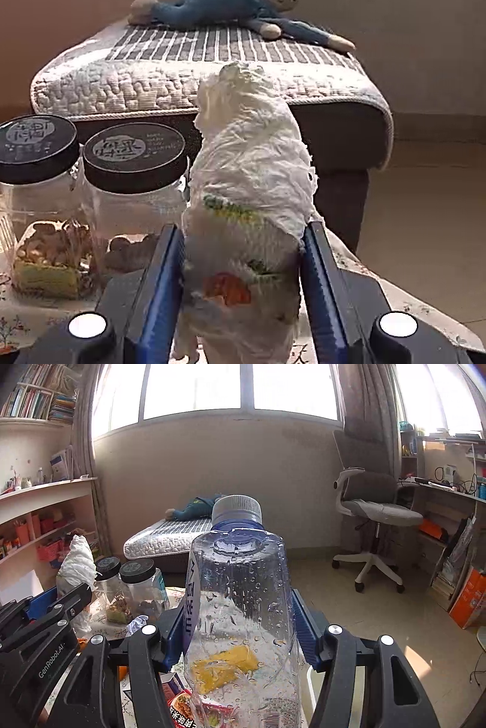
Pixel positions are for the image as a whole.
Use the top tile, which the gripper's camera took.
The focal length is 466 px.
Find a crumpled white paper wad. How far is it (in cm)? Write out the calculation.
Location: (251, 200)
Edge pixels: (180, 223), (300, 240)
Size in pixels = sqrt((300 - 180)^2 + (240 - 223)^2) = 121 px
Actual size ≈ 2.9 cm
Depth = focal length * actual size / size in pixels = 466 * 2.9 / 121 = 11.2 cm
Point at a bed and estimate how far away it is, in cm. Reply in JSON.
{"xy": [151, 86], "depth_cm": 67.2}
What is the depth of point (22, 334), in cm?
36.2
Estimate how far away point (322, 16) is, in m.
1.24
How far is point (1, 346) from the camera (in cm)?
34.7
